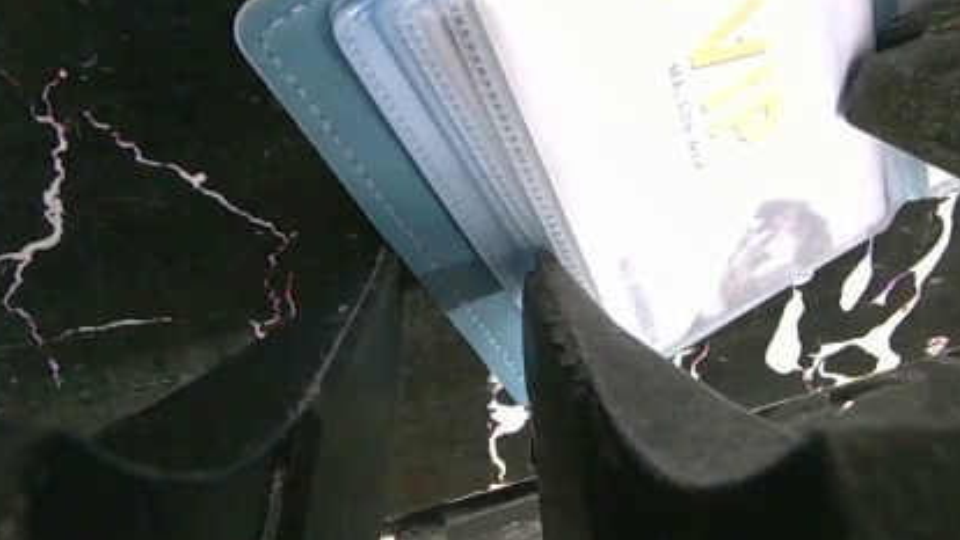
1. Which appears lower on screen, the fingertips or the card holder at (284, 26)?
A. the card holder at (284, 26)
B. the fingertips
B.
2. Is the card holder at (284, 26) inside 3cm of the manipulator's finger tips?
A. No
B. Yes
A.
